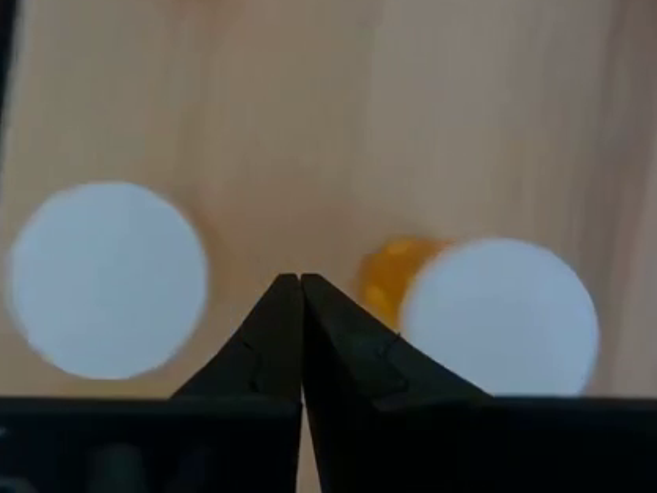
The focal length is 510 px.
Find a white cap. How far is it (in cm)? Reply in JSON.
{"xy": [498, 309], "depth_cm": 11.1}
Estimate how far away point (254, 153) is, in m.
0.176
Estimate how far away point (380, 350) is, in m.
0.072
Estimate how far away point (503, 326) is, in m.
0.111
